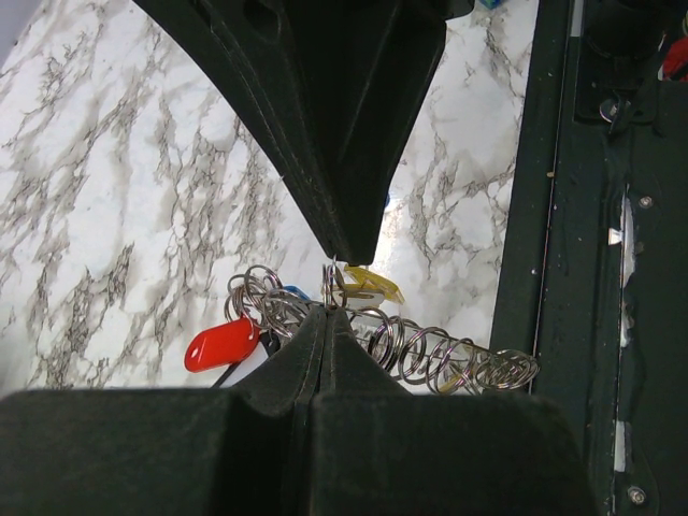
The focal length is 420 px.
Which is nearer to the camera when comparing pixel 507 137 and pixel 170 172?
pixel 507 137

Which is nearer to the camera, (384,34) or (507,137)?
(384,34)

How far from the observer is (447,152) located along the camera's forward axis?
0.427 m

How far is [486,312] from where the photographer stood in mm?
366

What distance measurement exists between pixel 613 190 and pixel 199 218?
40.9cm

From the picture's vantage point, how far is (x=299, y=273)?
40.8 centimetres

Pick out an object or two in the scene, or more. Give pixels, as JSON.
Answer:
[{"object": "red tag", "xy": [220, 344]}]

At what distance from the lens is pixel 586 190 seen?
0.390 m

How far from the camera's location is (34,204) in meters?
0.496

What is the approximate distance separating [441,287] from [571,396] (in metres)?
0.135

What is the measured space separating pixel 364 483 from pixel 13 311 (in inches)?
21.88

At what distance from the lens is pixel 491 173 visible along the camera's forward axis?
41.0 centimetres

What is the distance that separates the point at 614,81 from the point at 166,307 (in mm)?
500

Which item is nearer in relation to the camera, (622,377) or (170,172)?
(622,377)

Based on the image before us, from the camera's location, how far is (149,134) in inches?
19.80

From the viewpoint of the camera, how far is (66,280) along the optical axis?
45.2 cm

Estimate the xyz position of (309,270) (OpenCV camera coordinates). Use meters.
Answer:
(-0.037, 0.007, 0.408)

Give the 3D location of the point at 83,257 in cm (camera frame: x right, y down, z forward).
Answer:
(-29.0, -0.6, 45.8)
